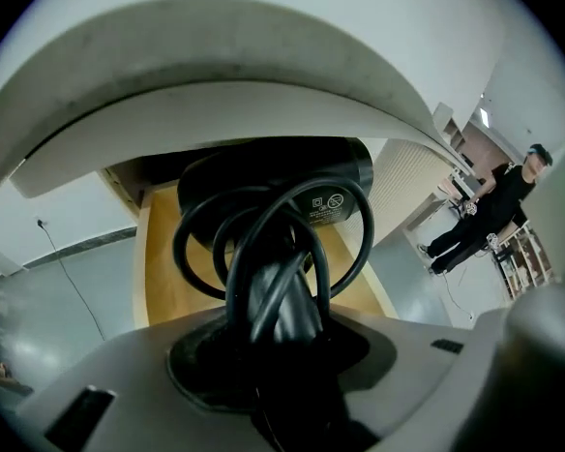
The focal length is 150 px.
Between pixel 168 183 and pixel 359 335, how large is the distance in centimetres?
24.2

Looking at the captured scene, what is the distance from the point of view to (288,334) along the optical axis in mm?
66

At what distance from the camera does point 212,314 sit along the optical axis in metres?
0.08

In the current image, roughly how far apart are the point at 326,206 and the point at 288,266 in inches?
1.97

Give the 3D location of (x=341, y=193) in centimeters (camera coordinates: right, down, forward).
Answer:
(4.0, -2.3, 9.5)

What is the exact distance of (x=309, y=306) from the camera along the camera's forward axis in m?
0.07

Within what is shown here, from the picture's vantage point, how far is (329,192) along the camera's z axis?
0.09 metres

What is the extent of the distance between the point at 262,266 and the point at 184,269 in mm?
56

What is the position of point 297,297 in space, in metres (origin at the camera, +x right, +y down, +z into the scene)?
(0.008, 0.038, 0.073)

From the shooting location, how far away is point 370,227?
0.09 m

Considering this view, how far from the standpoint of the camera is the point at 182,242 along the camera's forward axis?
80mm

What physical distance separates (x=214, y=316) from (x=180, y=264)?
0.135ft

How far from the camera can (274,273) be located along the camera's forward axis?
7.9 cm

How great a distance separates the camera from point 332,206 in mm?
101

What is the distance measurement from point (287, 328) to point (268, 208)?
6.6 cm

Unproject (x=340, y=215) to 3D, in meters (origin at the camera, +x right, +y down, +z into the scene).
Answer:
(0.044, -0.008, 0.107)

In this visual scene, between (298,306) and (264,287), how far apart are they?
0.02m

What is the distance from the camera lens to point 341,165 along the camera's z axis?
98mm
